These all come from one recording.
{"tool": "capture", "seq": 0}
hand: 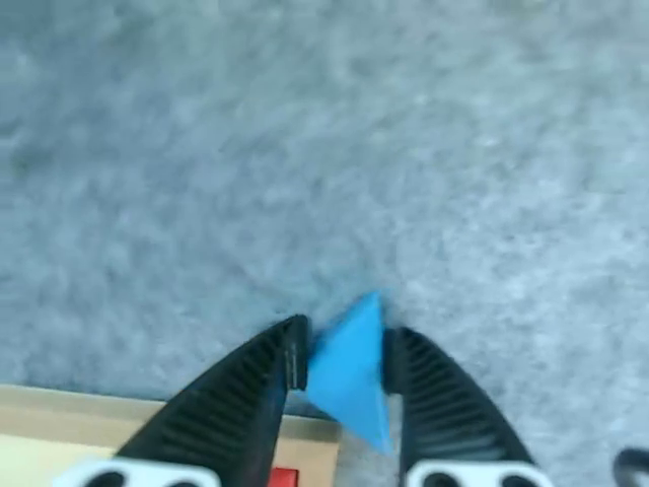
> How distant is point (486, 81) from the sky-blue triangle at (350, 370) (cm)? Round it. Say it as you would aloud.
seven centimetres
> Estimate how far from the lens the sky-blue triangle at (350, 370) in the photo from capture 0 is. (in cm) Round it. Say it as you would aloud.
eleven centimetres
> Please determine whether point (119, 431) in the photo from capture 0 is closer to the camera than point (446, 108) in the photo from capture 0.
no
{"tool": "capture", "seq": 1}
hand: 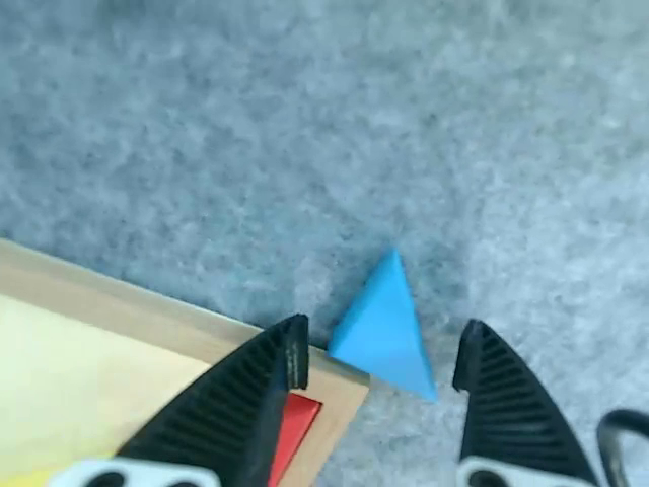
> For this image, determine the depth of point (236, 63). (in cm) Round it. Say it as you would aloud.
ten centimetres
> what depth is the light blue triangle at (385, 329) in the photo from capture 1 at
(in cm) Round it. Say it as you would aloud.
eleven centimetres
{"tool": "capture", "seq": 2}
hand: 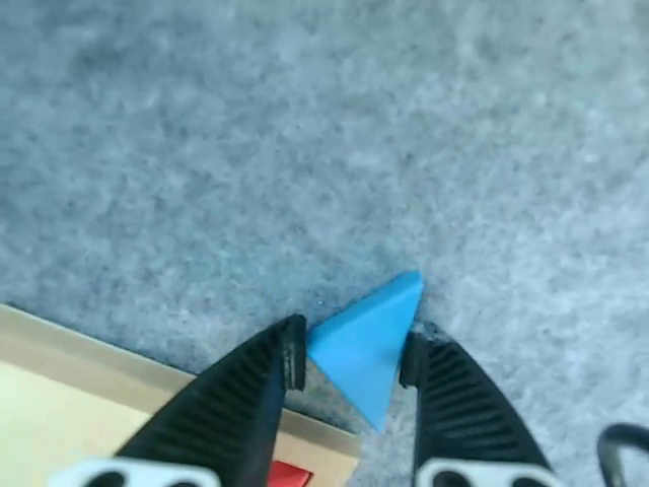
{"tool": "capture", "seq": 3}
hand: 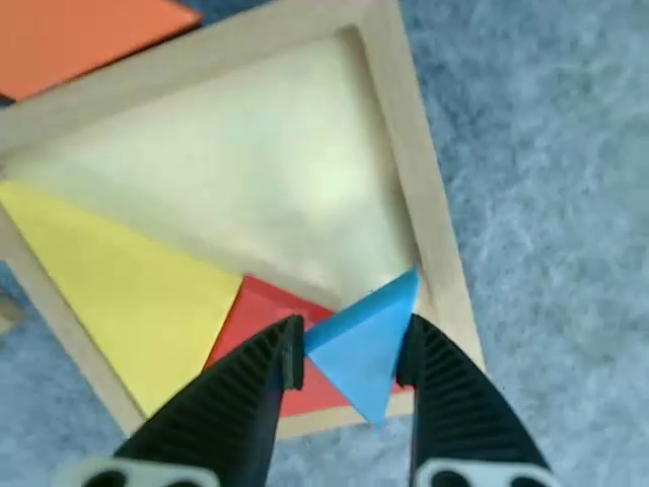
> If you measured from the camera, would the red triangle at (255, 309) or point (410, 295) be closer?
point (410, 295)
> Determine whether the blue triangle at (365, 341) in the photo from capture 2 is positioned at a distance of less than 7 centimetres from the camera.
no
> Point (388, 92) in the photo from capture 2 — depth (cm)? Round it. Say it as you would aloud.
ten centimetres
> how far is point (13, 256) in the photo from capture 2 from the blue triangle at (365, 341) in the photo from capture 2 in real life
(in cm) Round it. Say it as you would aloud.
nine centimetres
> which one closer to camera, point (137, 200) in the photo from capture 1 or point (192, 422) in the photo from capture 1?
point (192, 422) in the photo from capture 1
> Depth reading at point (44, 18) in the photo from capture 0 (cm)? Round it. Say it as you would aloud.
ten centimetres
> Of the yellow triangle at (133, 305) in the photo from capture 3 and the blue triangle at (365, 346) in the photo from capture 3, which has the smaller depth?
the blue triangle
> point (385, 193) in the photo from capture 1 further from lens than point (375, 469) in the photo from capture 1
no
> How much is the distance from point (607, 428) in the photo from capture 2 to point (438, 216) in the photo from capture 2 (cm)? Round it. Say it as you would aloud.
eight centimetres
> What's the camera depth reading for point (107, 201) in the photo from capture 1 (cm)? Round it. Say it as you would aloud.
eleven centimetres
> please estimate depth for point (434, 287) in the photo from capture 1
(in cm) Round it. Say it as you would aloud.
twelve centimetres
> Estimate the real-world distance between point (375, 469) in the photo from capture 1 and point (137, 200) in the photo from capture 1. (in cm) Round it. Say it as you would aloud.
eleven centimetres
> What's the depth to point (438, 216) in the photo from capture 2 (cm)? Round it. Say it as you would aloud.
eleven centimetres
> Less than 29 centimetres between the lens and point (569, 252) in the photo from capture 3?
yes
